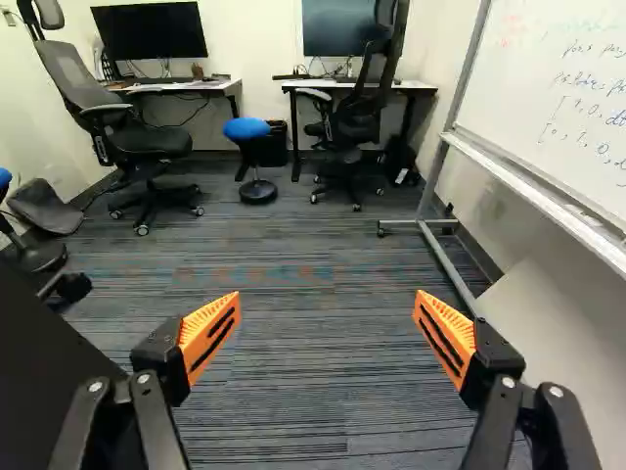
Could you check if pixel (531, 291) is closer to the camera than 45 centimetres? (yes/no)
No.
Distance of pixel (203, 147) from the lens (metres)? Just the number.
2.613
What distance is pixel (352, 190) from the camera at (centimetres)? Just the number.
197.1
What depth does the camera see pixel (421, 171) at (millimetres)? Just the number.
2202
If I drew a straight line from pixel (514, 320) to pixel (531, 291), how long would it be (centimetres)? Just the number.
14.9
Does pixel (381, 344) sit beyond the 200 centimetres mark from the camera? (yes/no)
No.
